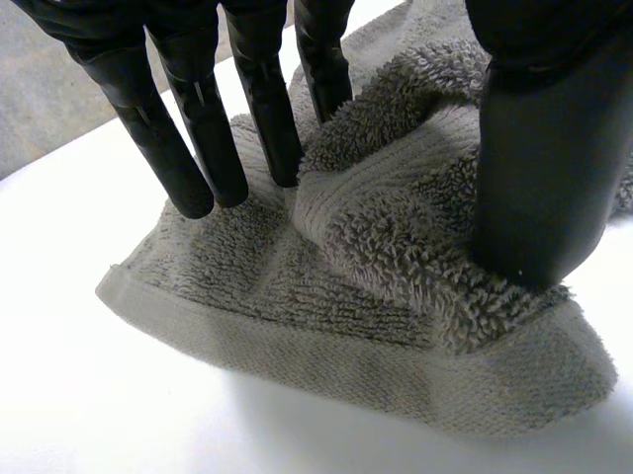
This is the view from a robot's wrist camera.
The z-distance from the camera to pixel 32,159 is 0.616 m.
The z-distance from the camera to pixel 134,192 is 0.385 m.
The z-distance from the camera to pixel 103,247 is 0.325 m.
